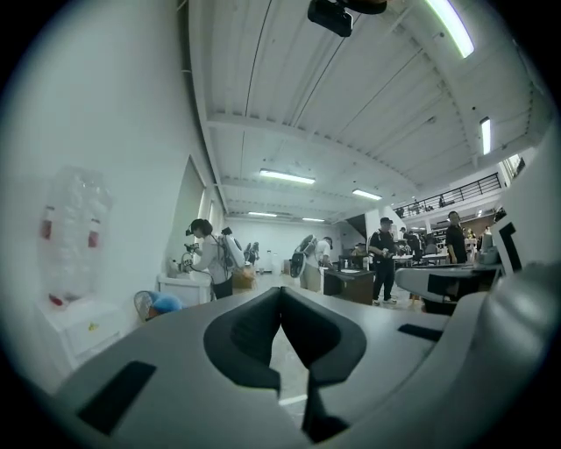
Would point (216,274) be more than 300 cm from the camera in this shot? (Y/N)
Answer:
N
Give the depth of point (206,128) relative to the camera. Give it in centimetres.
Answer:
approx. 151.1 cm
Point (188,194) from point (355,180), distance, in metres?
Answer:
approx. 3.934 m
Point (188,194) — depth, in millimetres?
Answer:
approx. 2053 mm
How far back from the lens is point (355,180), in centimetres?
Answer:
approx. 325.8 cm
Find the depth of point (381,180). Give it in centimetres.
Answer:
approx. 309.4 cm
